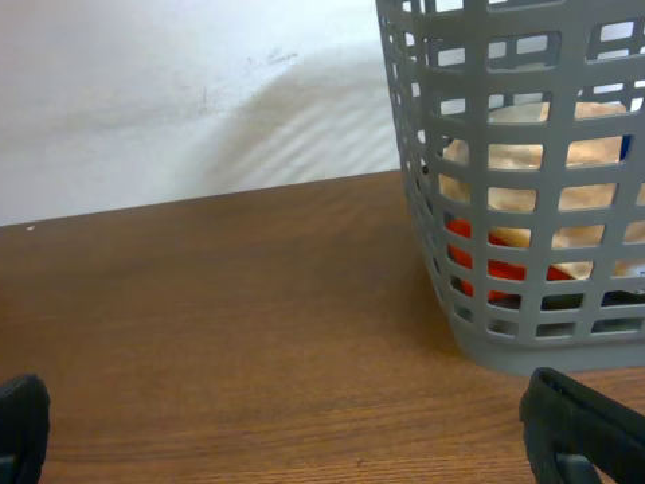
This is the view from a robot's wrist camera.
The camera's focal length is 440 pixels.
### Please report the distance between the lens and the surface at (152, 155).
23.8 in

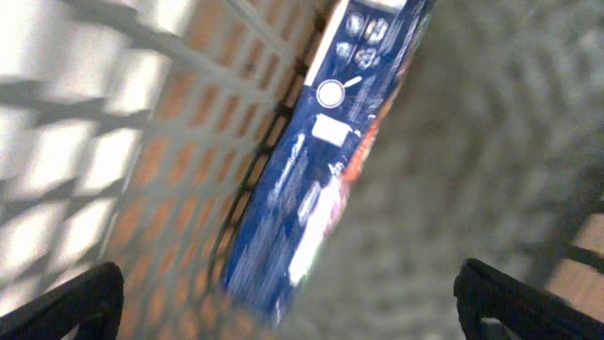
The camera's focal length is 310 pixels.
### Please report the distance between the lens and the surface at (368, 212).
10.1 in

